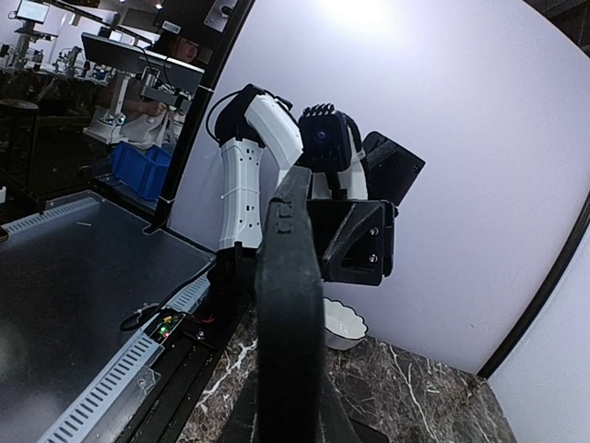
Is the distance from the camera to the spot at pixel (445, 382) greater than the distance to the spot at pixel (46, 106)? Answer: no
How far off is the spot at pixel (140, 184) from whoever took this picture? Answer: approximately 83.5 cm
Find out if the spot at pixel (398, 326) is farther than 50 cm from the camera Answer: yes
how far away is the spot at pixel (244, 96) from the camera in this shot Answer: approximately 50.3 cm
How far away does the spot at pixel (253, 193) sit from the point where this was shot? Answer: approximately 53.3 cm
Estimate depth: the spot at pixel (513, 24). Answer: approximately 53.0 cm
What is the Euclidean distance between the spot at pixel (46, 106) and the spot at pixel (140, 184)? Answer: approximately 311.0 cm
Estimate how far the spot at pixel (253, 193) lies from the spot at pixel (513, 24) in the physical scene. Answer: approximately 75.1 cm
